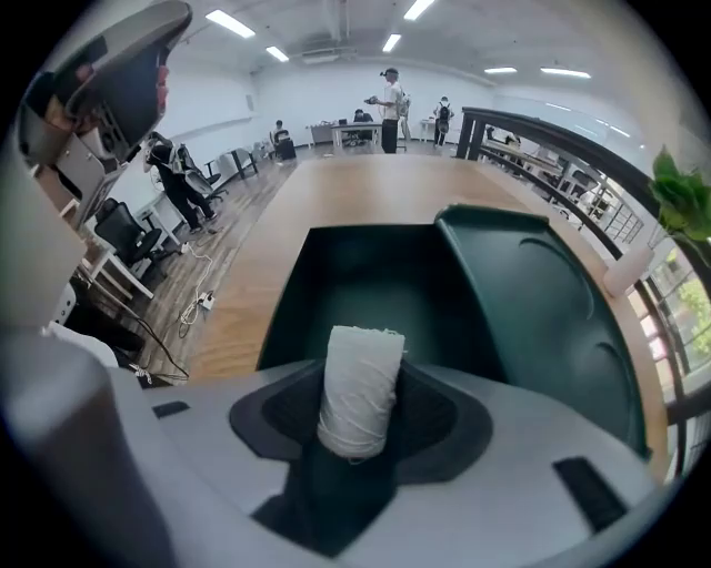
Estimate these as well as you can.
Tell me whether the point at 263,175 is closer to the camera than the point at 393,173. (yes/no)
no
Tell me whether the point at 257,190 is closer to the camera than the point at 284,171. (yes/no)
yes
Tell me whether the point at 328,150 is closer to the camera than the point at 371,188. (yes/no)
no
camera to the point at 242,200 distance pls
A rough figure will do.
It's about 228 centimetres away.
